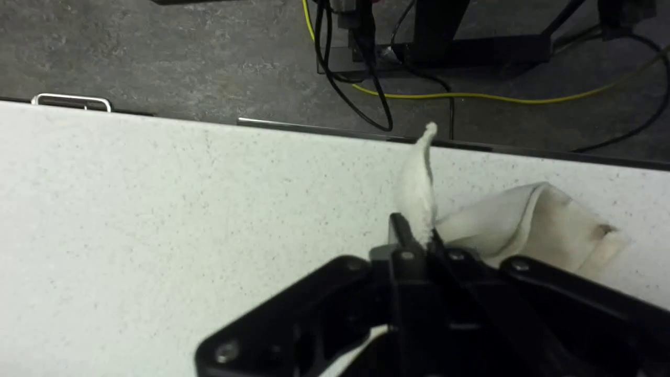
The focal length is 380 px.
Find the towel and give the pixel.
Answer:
(487, 217)

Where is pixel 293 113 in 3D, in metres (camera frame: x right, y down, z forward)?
(-0.139, -0.245, 1.241)

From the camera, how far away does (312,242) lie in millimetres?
315

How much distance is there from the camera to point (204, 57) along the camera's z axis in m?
1.27

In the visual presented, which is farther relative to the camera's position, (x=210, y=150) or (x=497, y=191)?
(x=210, y=150)

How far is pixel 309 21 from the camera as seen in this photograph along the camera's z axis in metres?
1.18

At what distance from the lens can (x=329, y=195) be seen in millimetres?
308

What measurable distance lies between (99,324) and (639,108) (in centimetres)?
129.7

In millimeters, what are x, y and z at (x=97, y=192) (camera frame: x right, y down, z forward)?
(-218, 4, 350)

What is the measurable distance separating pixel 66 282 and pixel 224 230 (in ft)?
0.58

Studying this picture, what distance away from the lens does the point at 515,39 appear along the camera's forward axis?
1.01 m

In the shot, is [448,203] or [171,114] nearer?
[448,203]

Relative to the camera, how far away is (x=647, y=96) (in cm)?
103.8

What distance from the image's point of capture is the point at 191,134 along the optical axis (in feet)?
1.06

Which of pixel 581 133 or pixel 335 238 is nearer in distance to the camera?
pixel 335 238

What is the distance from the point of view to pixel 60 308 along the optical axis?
0.37 m

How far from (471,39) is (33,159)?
0.99m

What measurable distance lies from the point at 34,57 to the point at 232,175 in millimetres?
1539
